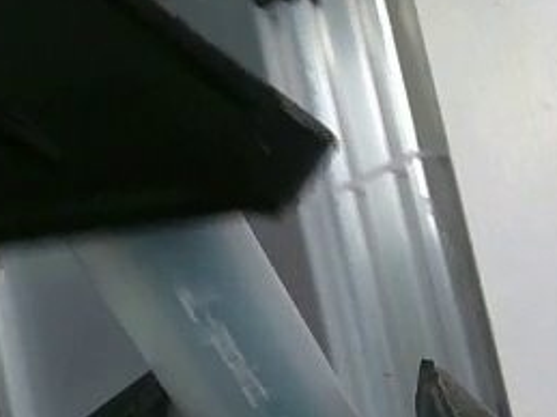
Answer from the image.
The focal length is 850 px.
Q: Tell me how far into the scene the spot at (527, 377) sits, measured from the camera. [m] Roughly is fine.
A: 0.36 m from the camera.
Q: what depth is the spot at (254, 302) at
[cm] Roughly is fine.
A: Roughly 12 cm from the viewpoint.
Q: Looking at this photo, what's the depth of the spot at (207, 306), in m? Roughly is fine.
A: The spot at (207, 306) sits about 0.12 m away.
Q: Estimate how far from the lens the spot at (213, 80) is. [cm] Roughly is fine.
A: Close to 11 cm.
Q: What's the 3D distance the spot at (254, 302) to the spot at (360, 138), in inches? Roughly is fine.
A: ~12 in
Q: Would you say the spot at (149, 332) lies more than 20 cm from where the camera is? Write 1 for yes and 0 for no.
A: 0
